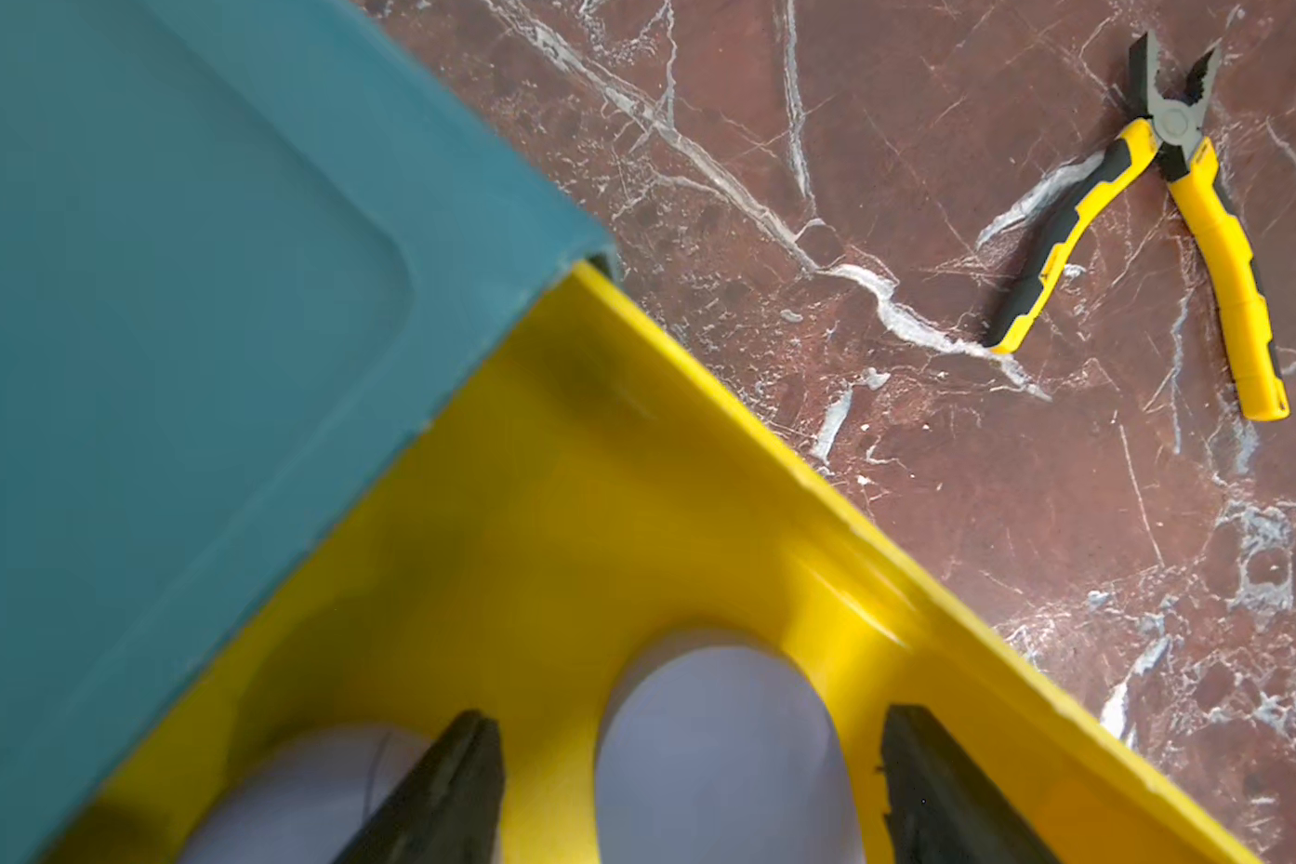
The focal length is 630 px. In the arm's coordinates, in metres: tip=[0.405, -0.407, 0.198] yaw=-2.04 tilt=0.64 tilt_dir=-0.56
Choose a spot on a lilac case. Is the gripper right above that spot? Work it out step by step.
Lilac case: at (726, 790)
Going straight down, the gripper lands at: (689, 733)
Error right in the image ≈ 0.005 m
Error up in the image ≈ -0.006 m
Image right, in the arm's axes = (cos(yaw), sin(yaw)) = (cos(-2.04), sin(-2.04)) = (-0.452, -0.892)
Image up, in the arm's axes = (-sin(yaw), cos(yaw)) = (0.892, -0.452)
Move = error right × image right + error up × image up = 0.005 × (-0.452, -0.892) + (-0.006) × (0.892, -0.452) = (-0.008, -0.002) m
Goal = tip + move = (0.405, -0.407) + (-0.008, -0.002) = (0.397, -0.409) m
Length of the move = √((-0.008)² + (-0.002)²) = 0.008 m
Lined up (within 0.02 m)? 0.008 < 0.02, so yes
